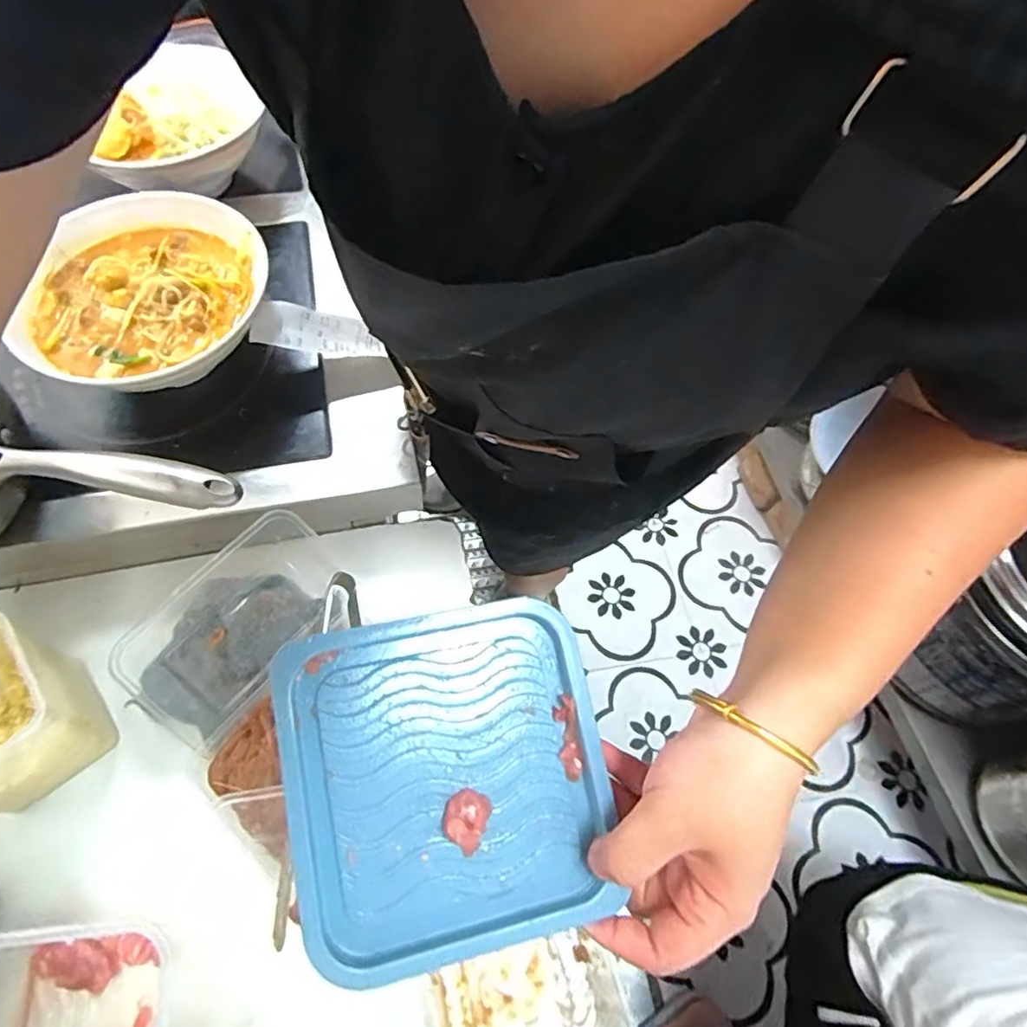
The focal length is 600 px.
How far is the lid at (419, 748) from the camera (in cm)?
28.5
